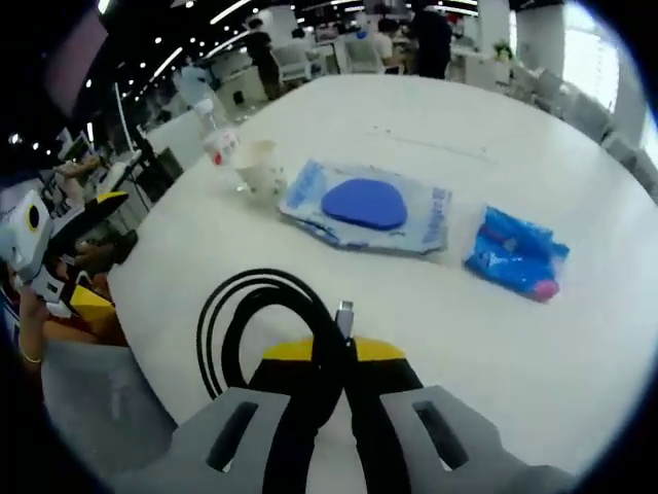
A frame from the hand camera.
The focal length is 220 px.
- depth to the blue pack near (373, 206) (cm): 26.2
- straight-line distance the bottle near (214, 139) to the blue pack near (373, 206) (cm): 26.1
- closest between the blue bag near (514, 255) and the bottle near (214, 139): blue bag
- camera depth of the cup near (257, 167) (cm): 25.9
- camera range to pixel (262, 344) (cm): 19.9
